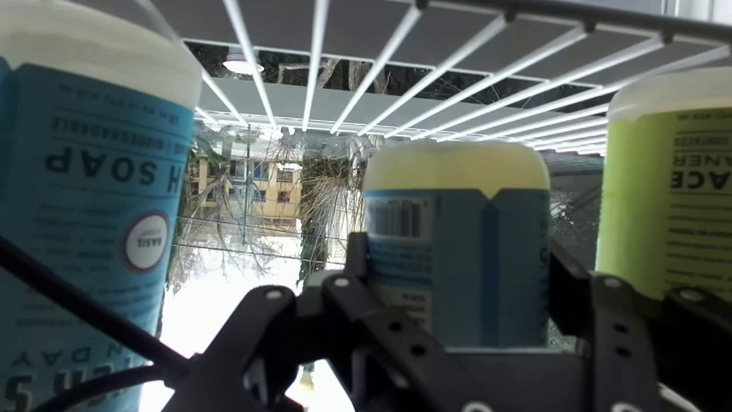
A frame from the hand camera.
Question: From this vantage point, how far off is the point at column 289, row 17? Answer in a sentence.
Answer: The point at column 289, row 17 sits about 129 mm away.

Question: depth of the point at column 130, row 165 relative to the point at column 195, row 394, how much more
Tell me briefly.
Answer: By about 46 mm.

Question: Distance of the point at column 687, row 200 relative to the point at column 195, row 394? Answer in a sentence.
Answer: I'd say 161 mm.

Question: Between the point at column 51, row 203 and the point at column 687, row 200, what's closest to the camera? Answer in a sentence.
Answer: It's the point at column 51, row 203.

Question: Estimate, in the real 3D scene, the distance from the point at column 289, row 17 to the point at column 51, row 203. Answer in a sentence.
Answer: My estimate is 86 mm.

Question: Quick one: depth of the point at column 493, row 42? Tell me briefly.
Answer: About 138 mm from the camera.

Question: Estimate the camera's range to the point at column 517, row 198. Answer in a sentence.
Answer: It's roughly 129 mm from the lens.

